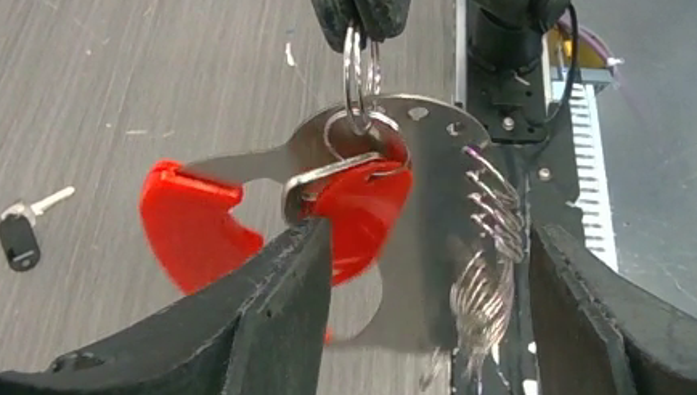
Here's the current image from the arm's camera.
Operator: Tell me how far into the scene the spot at (525, 187) sits, measured from the camera.
Options: 55.9 centimetres | 86.7 centimetres
Robot: 55.9 centimetres
Operator: Tell me the distance between the spot at (29, 2) and the spot at (525, 187).
Options: 49.3 centimetres | 31.3 centimetres
Robot: 49.3 centimetres
Operator: Between the spot at (29, 2) and the spot at (272, 301), which is further from where the shot was taken?
Options: the spot at (272, 301) | the spot at (29, 2)
Robot: the spot at (29, 2)
Operator: Can you tell how far the spot at (293, 320) is from the camera?
Options: 5.9 centimetres | 11.2 centimetres
Robot: 11.2 centimetres
Operator: Taking the spot at (651, 386) as the closer one, how much farther is the spot at (378, 365)?
Options: 78.4 centimetres | 43.2 centimetres
Robot: 43.2 centimetres
Operator: Tell me the distance between the spot at (651, 386) and the spot at (293, 320).
Options: 11.3 centimetres | 3.4 centimetres | 6.2 centimetres | 20.8 centimetres
Robot: 6.2 centimetres
Operator: What's the range from the camera to the spot at (50, 328)?
Options: 52.1 centimetres | 29.4 centimetres
Robot: 52.1 centimetres
Operator: Taking depth into account, what's the distance between the spot at (378, 365) and the spot at (272, 301)?
Options: 40.8 centimetres | 22.2 centimetres
Robot: 40.8 centimetres
